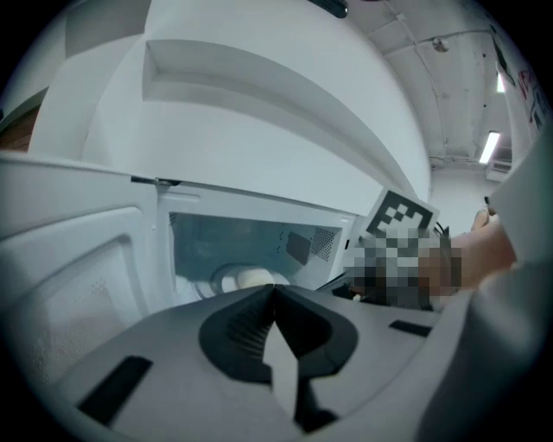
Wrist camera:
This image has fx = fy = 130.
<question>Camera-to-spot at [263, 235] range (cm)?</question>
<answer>44.9 centimetres</answer>
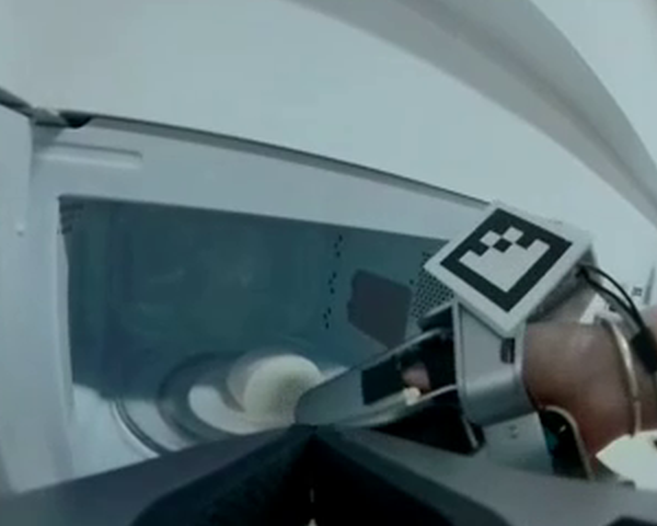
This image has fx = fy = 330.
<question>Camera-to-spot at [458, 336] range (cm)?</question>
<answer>15.4 centimetres</answer>
